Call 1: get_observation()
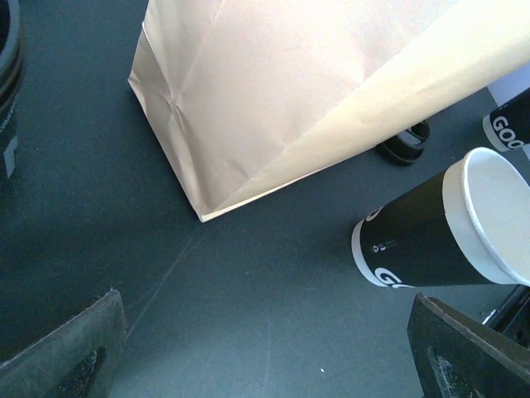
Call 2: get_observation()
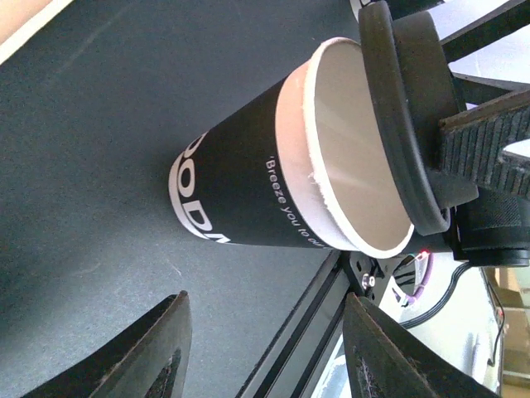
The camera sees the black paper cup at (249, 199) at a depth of 12.6 centimetres.
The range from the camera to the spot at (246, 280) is 21.6 centimetres.
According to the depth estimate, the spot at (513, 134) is 8.4 centimetres from the camera.
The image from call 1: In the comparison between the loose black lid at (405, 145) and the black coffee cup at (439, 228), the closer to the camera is the black coffee cup.
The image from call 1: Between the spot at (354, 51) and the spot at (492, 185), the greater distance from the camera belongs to the spot at (492, 185).
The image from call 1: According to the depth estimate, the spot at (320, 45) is 10.4 centimetres from the camera.
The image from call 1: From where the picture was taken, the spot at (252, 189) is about 18.2 centimetres away.
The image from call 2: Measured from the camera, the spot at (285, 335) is 23.3 centimetres away.
